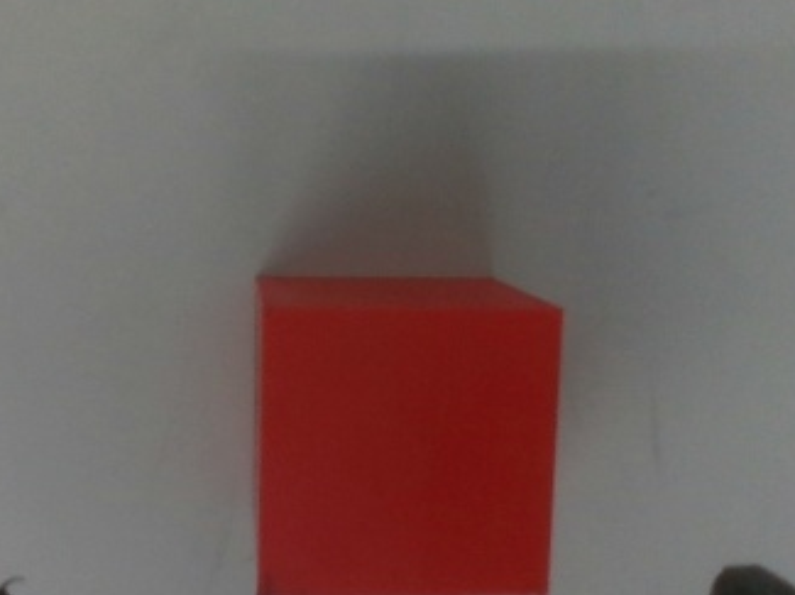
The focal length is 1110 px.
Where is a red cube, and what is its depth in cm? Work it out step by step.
Location: (404, 437)
Opposite edges: (258, 441), (556, 441)
Apparent size = 556 − 258 = 298 px
Real size ≈ 4.7 cm
Distance = focal length × real size ÷ apparent size = 1110 × 4.7 ÷ 298 = 17.5 cm
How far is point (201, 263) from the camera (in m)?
0.220
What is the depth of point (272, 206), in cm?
21.9
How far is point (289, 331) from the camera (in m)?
0.167
